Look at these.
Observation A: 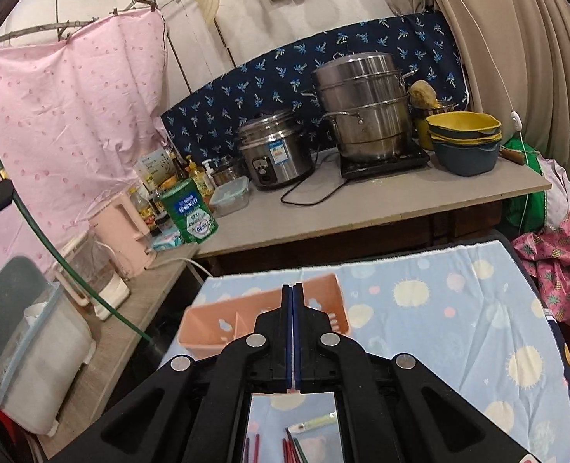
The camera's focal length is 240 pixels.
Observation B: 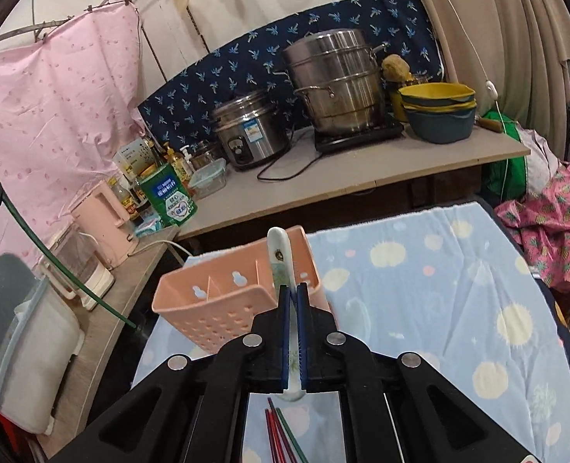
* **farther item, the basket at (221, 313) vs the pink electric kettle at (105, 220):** the pink electric kettle
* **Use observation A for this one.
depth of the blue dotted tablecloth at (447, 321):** 27.4 centimetres
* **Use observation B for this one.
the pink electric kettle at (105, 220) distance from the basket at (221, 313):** 61.4 centimetres
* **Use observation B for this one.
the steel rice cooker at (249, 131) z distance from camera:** 76.6 centimetres
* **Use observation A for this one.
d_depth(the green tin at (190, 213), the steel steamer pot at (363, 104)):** 12.7 centimetres
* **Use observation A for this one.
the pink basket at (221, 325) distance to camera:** 28.7 centimetres
